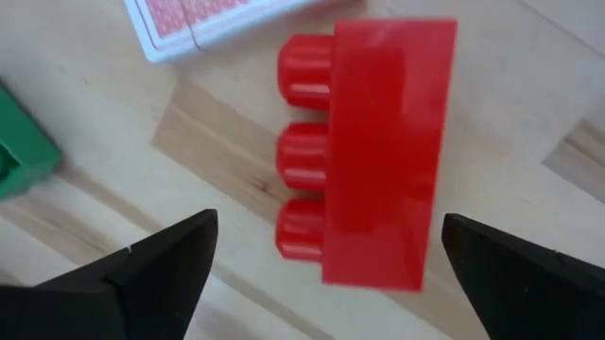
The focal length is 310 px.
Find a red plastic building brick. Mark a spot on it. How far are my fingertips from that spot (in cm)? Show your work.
Where the fingertips would meet: pixel (332, 223), depth ≈ 10.9 cm
Red plastic building brick: pixel (369, 72), depth ≈ 9.8 cm
Ahead = object depth - fingertip depth = 9.8 - 10.9 = -1.1 cm
Right of the fingertips ≈ 1.1 cm
Down from the fingertips ≈ -5.0 cm
Total distance = √(ahead² + right² + down²) = √((-1.1)² + 1.1² + (-5.0)²) = 5.2 cm
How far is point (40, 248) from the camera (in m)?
0.172
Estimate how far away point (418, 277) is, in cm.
11.2
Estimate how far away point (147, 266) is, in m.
0.067
